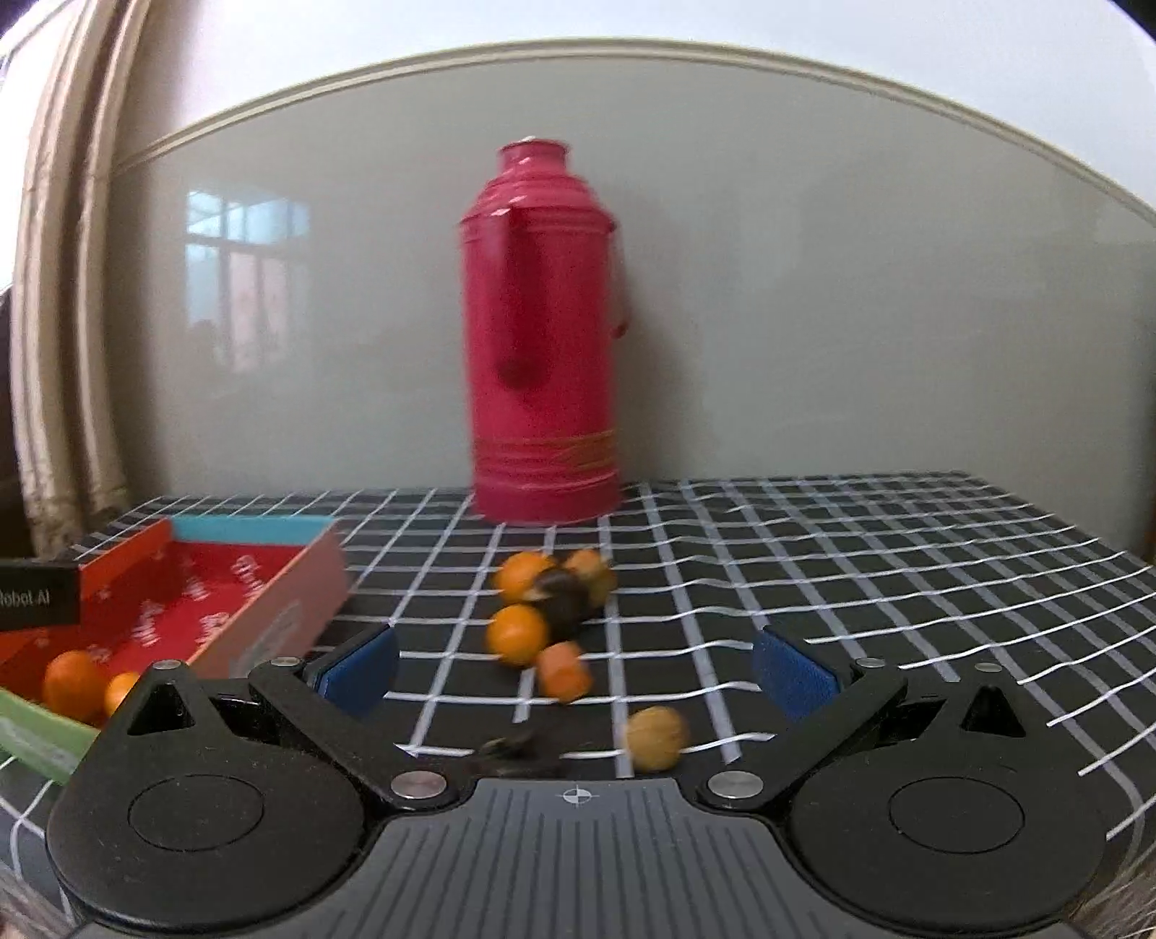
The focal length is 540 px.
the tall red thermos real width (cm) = 14
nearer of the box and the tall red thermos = box
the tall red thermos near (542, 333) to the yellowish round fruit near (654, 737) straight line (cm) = 34
